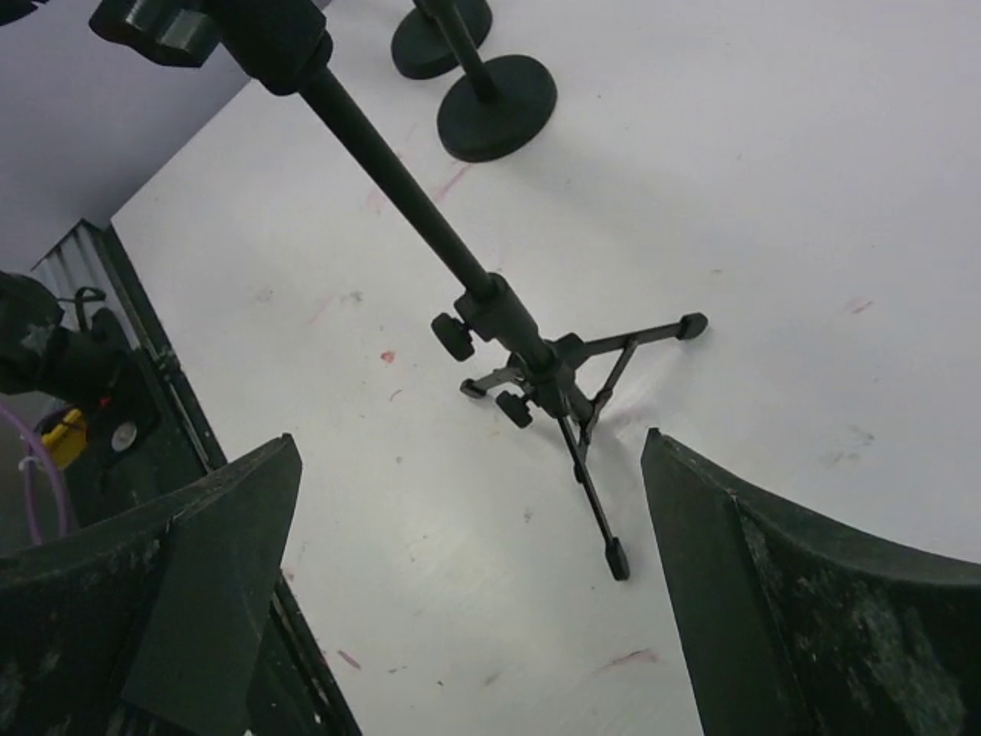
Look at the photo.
Give the straight-line distance between the tripod stand at (281, 45) and the tool tip. I need it in cm. A rough figure will do. 10 centimeters
